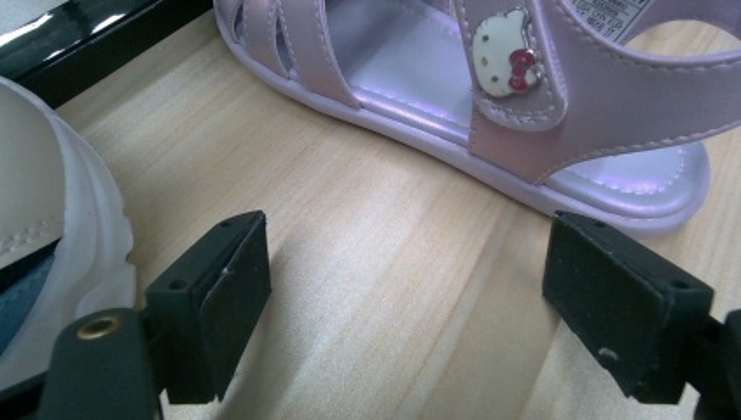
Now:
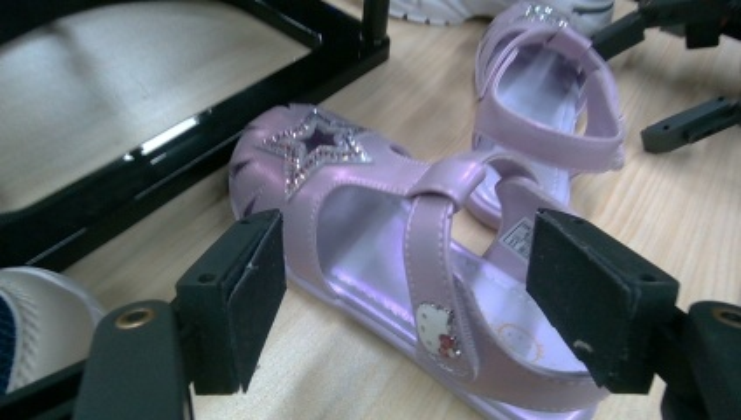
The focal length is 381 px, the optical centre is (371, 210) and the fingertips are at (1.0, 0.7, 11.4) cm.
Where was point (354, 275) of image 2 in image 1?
[380, 83]
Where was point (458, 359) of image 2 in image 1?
[540, 88]
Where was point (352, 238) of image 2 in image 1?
[372, 48]
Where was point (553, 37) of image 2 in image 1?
out of view
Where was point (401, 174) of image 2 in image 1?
out of view
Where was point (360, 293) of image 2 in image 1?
[391, 99]
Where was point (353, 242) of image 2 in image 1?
[375, 52]
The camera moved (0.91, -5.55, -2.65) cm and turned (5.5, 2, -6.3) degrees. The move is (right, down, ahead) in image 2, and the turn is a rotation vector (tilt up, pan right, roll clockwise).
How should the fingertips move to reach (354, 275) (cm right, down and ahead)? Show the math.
In image 1: (380, 83)
Lens distortion: small
With the camera's turn undone = (380, 83) rotated by (-5.5, -2, 6.3) degrees = (378, 123)
Disparity in y = 123 - 275 = -152 px
Pixels from centre = 123 - 210 = -87 px
Depth = (focal length * move down - pixels from centre * move ahead) / disparity = (381 * (-5.55) - (-87) * (-2.65)) / (-152) = (-2114.55 - 230.55) / (-152) = -2345.1 / (-152) = 15.4 cm
Right of the camera = (x - centre x) * depth / focal length = (354 - 371) * 15.4 / 381 = -0.7 cm
Down from the camera = (y - centre y) * depth / focal length = (275 - 210) * 15.4 / 381 = 2.6 cm
From the fingertips = (right, down, depth) - fingertips = (-0.7, 2.6, 15.4) - (1.0, 0.7, 11.4) = (-1.7, 1.9, 4.0) cm
Between the fingers? no
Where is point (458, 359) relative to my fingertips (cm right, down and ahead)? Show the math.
In image 1: (540, 88)
Lens distortion: small
With the camera's turn undone = (540, 88) rotated by (-5.5, -2, 6.3) degrees = (531, 146)
Disparity in y = 146 - 359 = -213 px
Pixels from centre = 146 - 210 = -64 px
Depth = (focal length * move down - pixels from centre * move ahead) / disparity = (381 * (-5.55) - (-64) * (-2.65)) / (-213) = (-2114.55 - 169.6) / (-213) = -2284.15 / (-213) = 10.7 cm
Right of the camera = (x - centre x) * depth / focal length = (458 - 371) * 10.7 / 381 = 2.4 cm
Down from the camera = (y - centre y) * depth / focal length = (359 - 210) * 10.7 / 381 = 4.2 cm
From the fingertips = (right, down, depth) - fingertips = (2.4, 4.2, 10.7) - (1.0, 0.7, 11.4) = (1.4, 3.5, -0.7) cm
Between the fingers? no
